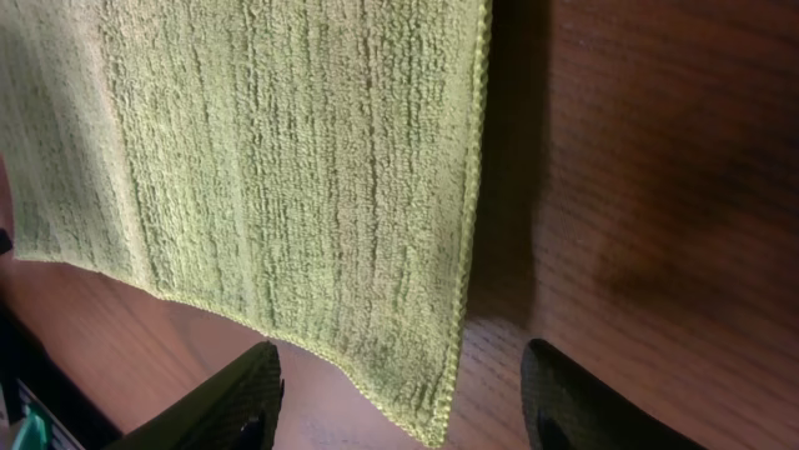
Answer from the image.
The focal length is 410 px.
Operator: Can you tell me how I should move the hand, sideways, vertically and forward or back, to get to the lime cloth seen at (x=240, y=136) in inches? Count right and down and forward as positive.
Robot: [-2.2, -1.5, 2.9]
